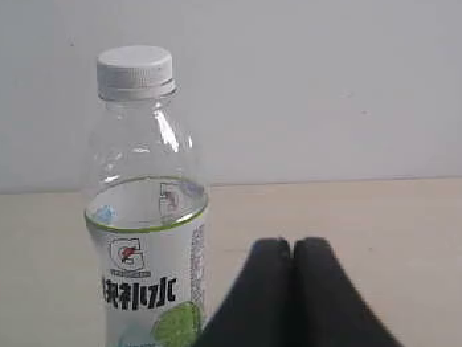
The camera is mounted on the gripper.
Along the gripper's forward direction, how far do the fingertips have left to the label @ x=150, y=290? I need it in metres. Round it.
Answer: ~0.20m.
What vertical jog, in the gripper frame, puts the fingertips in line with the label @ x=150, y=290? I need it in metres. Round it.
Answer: 0.15m down.
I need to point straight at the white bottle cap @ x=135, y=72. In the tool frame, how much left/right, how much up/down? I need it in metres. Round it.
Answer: 0.08m to the left, 0.03m down.
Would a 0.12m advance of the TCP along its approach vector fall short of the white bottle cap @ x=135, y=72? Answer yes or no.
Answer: Yes.
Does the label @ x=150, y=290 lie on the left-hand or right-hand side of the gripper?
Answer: Left.
